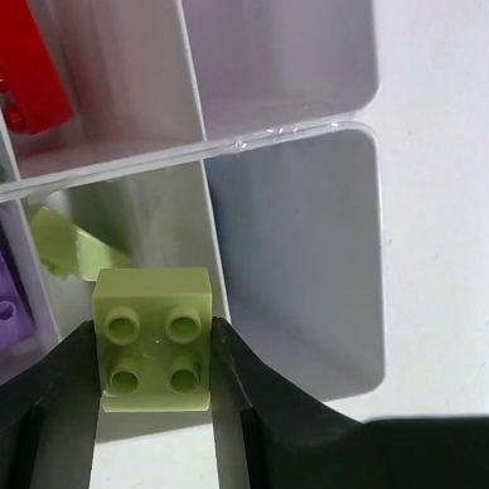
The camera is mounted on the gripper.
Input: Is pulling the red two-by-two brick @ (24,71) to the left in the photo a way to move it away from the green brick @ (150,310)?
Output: Yes
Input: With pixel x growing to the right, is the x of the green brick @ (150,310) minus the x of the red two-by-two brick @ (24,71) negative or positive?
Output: Positive
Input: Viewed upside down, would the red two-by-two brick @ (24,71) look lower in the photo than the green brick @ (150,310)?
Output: Yes
